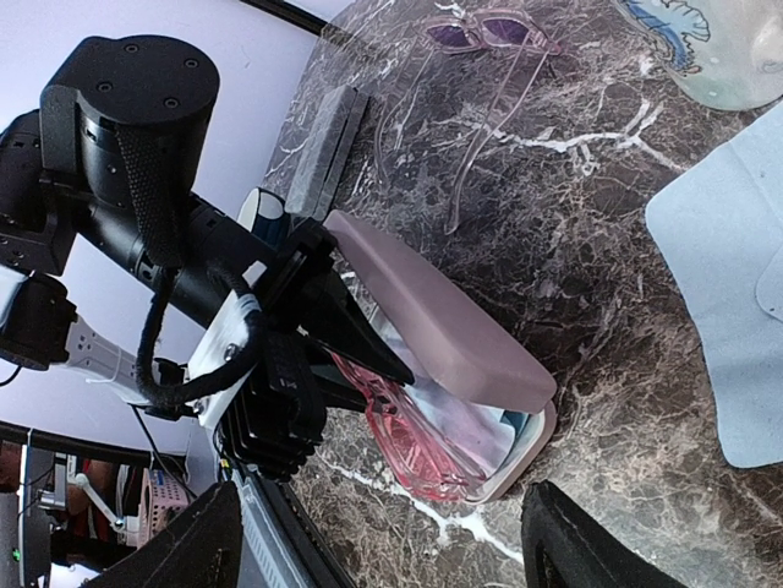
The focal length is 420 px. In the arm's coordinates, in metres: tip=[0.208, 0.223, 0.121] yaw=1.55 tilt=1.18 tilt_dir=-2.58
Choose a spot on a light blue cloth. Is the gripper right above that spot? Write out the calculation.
Light blue cloth: pixel (716, 219)
Going straight down, the gripper lands at: (593, 479)
Gap right in the image ≈ 0.082 m
Gap up in the image ≈ 0.093 m
Image right, in the arm's axes = (cos(yaw), sin(yaw)) = (cos(1.55), sin(1.55)) = (0.021, 1.000)
Image up, in the arm's axes = (-sin(yaw), cos(yaw)) = (-1.000, 0.021)
Move = gap right * image right + gap up * image up = 0.082 * (0.021, 1.000) + 0.093 * (-1.000, 0.021) = (-0.091, 0.084) m
New position = tip + move = (0.208, 0.223) + (-0.091, 0.084) = (0.117, 0.307) m
Length of the move = sqrt((-0.091)^2 + 0.084^2) = 0.124 m
Lined up (within 0.02 m)? 0.124 >= 0.02, so no
